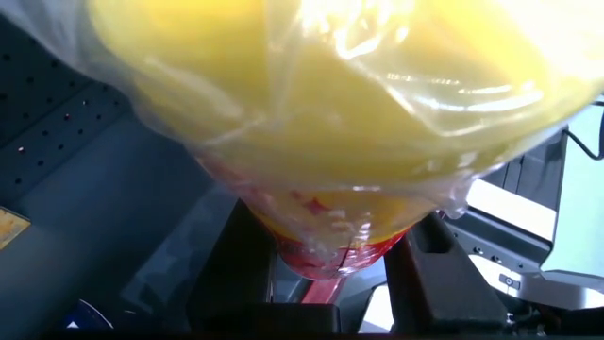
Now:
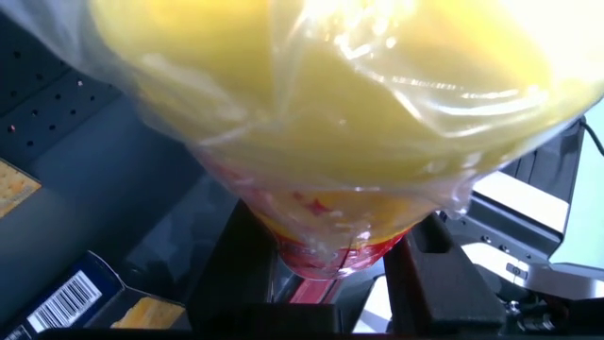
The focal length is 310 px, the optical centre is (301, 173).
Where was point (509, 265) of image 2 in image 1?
[501, 276]
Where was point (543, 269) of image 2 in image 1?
[535, 278]
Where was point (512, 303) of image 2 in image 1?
[507, 315]
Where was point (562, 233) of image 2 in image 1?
[552, 241]
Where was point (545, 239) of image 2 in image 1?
[536, 247]
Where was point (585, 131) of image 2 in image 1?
[569, 138]
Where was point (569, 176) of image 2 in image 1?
[555, 183]
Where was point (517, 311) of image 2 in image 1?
[512, 322]
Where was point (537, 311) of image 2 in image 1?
[531, 321]
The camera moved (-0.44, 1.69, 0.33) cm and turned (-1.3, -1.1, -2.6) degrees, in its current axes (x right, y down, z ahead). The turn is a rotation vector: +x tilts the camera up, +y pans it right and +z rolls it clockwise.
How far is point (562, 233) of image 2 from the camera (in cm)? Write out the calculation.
Match in image 1: (552, 241)
Lens distortion: small
Without the rotation = (552, 241) rotated by (1.3, 1.1, 2.6) degrees = (557, 246)
Shift in y = 246 − 233 = 13 px
Pixels from centre = 246 − 173 = 73 px
Depth = (focal length × move down − pixels from centre × move ahead) ÷ shift = (310 × 1.69 − 73 × 0.33) ÷ 13 = (523.9 − 24.09) ÷ 13 = 499.81 ÷ 13 = 38.4 cm
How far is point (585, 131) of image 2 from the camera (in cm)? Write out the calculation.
Match in image 1: (569, 138)
Lens distortion: small
Without the rotation = (569, 138) rotated by (1.3, 1.1, 2.6) degrees = (582, 143)
Shift in y = 143 − 131 = 12 px
Pixels from centre = 143 − 173 = -30 px
Depth = (focal length × move down − pixels from centre × move ahead) ÷ shift = (310 × 1.69 − (-30) × 0.33) ÷ 12 = (523.9 − (-9.9)) ÷ 12 = 533.8 ÷ 12 = 44.5 cm
